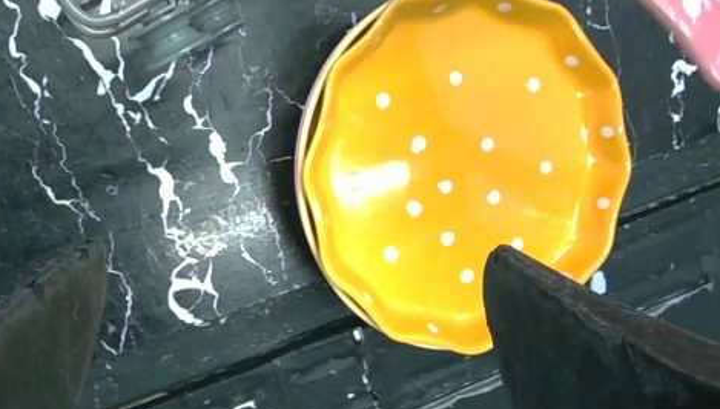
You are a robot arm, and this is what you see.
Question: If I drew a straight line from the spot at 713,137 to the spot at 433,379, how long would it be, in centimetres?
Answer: approximately 25.1 centimeters

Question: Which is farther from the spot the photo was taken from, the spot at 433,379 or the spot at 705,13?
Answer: the spot at 433,379

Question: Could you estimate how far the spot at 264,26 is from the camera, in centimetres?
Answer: approximately 35.0 centimeters

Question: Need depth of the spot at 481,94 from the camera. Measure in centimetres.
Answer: approximately 36.6 centimeters

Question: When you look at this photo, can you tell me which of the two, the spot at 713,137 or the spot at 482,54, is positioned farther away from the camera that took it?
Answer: the spot at 713,137

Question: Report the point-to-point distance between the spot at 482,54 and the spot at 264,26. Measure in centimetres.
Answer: approximately 11.9 centimeters

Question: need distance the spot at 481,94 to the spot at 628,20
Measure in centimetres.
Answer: approximately 13.3 centimeters

